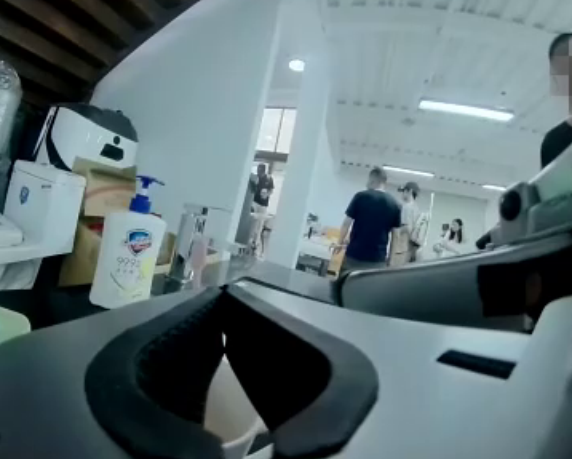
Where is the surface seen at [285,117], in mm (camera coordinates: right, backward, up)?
(46, -3865, 1894)

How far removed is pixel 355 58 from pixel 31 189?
3.142m

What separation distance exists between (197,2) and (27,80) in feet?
5.161

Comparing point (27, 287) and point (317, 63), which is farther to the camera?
point (317, 63)

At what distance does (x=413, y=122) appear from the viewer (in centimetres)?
305.3

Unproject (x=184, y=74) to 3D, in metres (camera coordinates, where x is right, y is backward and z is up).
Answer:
(-0.643, -1.284, 1.029)

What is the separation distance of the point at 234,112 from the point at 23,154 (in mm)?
1353

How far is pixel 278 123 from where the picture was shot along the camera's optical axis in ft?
12.711

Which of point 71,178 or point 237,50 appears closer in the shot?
point 71,178

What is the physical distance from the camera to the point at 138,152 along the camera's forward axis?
4.375 ft

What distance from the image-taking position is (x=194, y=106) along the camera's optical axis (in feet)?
4.173

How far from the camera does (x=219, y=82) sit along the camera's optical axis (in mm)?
1250

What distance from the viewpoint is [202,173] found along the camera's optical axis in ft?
4.159

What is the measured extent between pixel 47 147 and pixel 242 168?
1.091 meters

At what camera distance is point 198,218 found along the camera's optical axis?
0.504 meters

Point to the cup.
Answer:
(230, 387)

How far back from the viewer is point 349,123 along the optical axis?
407.6 centimetres

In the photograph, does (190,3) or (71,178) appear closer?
(71,178)
